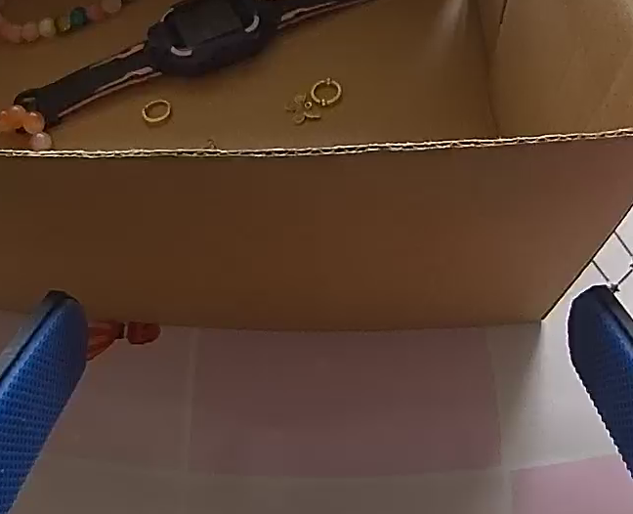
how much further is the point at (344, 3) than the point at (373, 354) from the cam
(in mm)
The point at (344, 3) is farther by 68 mm.
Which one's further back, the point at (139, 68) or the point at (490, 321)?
The point at (139, 68) sits farther back.
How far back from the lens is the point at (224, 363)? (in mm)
Estimated at 194 mm.
